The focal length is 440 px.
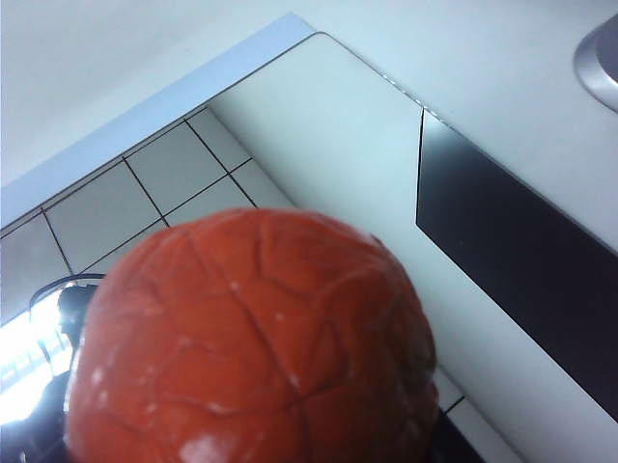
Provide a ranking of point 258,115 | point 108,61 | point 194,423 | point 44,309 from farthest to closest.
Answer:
point 108,61 > point 258,115 > point 44,309 > point 194,423

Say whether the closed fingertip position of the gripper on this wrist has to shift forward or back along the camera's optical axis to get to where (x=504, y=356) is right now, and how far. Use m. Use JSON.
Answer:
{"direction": "forward", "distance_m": 0.035}

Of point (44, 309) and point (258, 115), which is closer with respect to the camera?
point (44, 309)

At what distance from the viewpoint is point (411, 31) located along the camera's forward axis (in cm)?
20.9

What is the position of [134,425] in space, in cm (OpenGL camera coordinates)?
(-2.6, -2.8, -6.4)

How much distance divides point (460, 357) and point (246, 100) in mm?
140

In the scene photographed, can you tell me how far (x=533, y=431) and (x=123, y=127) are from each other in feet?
0.65

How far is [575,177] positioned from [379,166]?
69mm

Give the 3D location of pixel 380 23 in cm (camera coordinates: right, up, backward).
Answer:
(3.2, 10.1, -21.5)

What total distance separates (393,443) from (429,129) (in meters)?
0.13

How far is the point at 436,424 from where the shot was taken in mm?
83

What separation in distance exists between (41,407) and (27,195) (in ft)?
0.31

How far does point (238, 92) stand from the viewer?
204mm

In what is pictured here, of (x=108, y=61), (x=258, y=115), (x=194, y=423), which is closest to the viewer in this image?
(x=194, y=423)

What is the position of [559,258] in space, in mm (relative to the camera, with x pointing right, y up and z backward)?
(79, -9, -143)

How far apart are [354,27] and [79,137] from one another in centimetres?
14.2

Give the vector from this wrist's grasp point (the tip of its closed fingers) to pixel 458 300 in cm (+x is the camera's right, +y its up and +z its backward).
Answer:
(5.5, 1.5, -4.6)

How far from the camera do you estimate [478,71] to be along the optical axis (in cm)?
18.9

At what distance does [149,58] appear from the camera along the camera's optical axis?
229 mm

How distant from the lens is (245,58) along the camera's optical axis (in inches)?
8.48

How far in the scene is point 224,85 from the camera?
0.21 metres

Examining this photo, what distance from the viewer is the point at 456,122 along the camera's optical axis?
177 mm

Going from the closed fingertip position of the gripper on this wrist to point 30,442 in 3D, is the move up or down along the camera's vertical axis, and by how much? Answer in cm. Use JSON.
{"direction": "down", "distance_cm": 3.1}

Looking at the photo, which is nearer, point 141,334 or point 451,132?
point 141,334

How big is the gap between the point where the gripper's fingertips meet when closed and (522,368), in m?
0.08

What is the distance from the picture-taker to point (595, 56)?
17.5 centimetres

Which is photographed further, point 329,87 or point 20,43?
point 20,43
